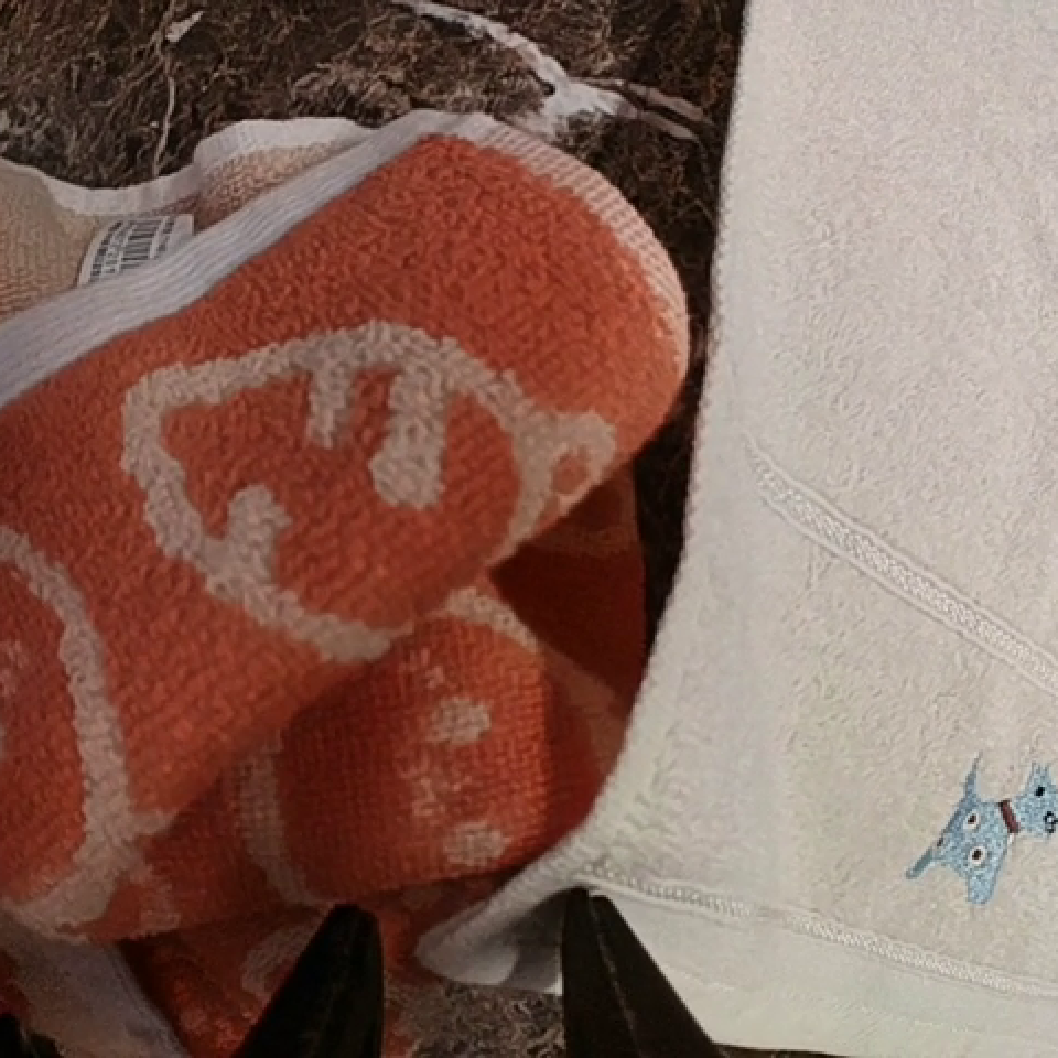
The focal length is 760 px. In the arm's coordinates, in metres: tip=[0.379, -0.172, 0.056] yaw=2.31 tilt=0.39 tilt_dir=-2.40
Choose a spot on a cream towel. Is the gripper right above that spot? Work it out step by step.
Cream towel: at (882, 825)
Going straight down, the gripper lands at: (473, 931)
Error right in the image ≈ 0.086 m
Error up in the image ≈ -0.009 m, after correcting for the viewing angle (in raw pixels, the point is above the landing spot)
Image right, in the arm's axes = (cos(yaw), sin(yaw)) = (cos(2.31), sin(2.31)) = (-0.674, 0.739)
Image up, in the arm's axes = (-sin(yaw), cos(yaw)) = (-0.739, -0.674)
Move = error right · image right + error up · image up = 0.086 · (-0.674, 0.739) + (-0.009) · (-0.739, -0.674) = (-0.051, 0.070) m
Goal = tip + move = (0.379, -0.172) + (-0.051, 0.070) = (0.328, -0.102) m
Length of the move = √((-0.051)² + 0.070²) = 0.087 m
Lined up (within 0.02 m)? 0.087 ≥ 0.02, so no
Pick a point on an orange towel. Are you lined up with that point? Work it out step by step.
Orange towel: at (206, 574)
Going straight down, the gripper lands at: (473, 931)
Error right in the image ≈ -0.024 m
Error up in the image ≈ 0.051 m
Image right, in the arm's axes = (cos(yaw), sin(yaw)) = (cos(2.31), sin(2.31)) = (-0.674, 0.739)
Image up, in the arm's axes = (-sin(yaw), cos(yaw)) = (-0.739, -0.674)
Move = error right · image right + error up · image up = -0.024 · (-0.674, 0.739) + 0.051 · (-0.739, -0.674) = (-0.022, -0.052) m
Goal = tip + move = (0.379, -0.172) + (-0.022, -0.052) = (0.357, -0.224) m
Length of the move = √((-0.022)² + (-0.052)²) = 0.056 m
Lined up (within 0.02 m)? 0.056 ≥ 0.02, so no
